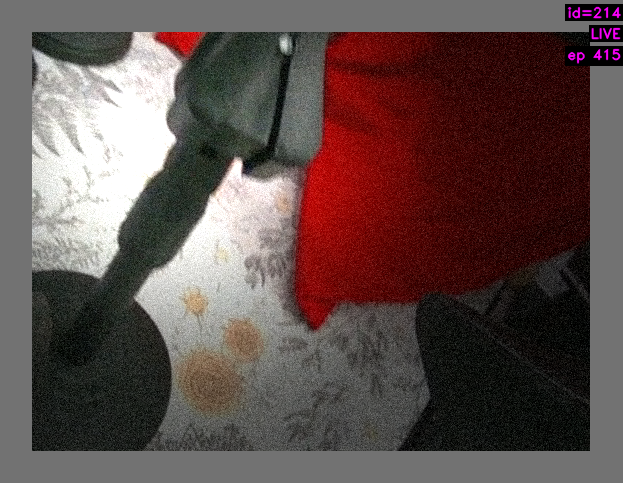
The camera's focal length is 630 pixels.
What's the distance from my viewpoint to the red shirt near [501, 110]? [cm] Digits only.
58
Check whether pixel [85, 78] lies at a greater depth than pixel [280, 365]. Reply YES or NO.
YES
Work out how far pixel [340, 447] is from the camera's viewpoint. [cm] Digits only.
38
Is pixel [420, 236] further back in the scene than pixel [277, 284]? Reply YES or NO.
YES
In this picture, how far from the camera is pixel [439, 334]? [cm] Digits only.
14
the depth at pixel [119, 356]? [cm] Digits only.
31
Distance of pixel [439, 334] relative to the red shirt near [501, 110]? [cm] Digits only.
48
